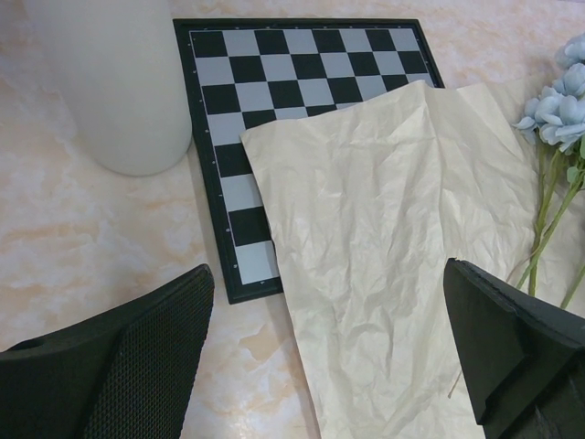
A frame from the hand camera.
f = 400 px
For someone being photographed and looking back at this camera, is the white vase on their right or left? right
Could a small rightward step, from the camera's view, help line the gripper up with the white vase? no
